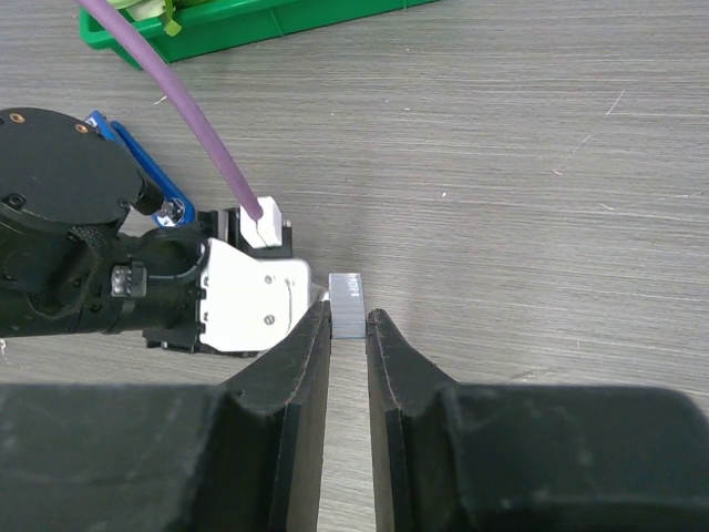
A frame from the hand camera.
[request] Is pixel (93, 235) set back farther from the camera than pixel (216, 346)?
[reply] No.
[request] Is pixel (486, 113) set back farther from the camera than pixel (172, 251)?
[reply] Yes.
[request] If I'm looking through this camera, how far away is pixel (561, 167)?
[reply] The depth is 363 mm.
